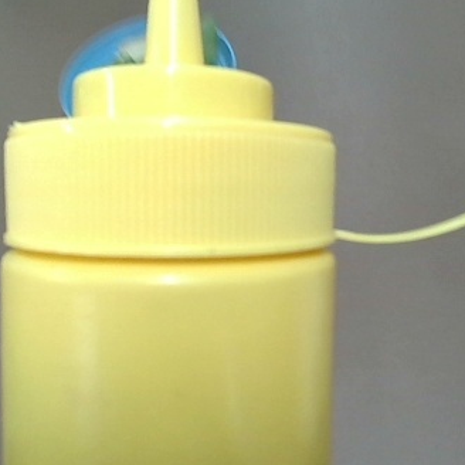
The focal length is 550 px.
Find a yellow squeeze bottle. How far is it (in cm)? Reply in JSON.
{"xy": [166, 265], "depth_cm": 8.1}
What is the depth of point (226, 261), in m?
0.08
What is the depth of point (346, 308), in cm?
46.3
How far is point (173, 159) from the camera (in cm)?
8.0
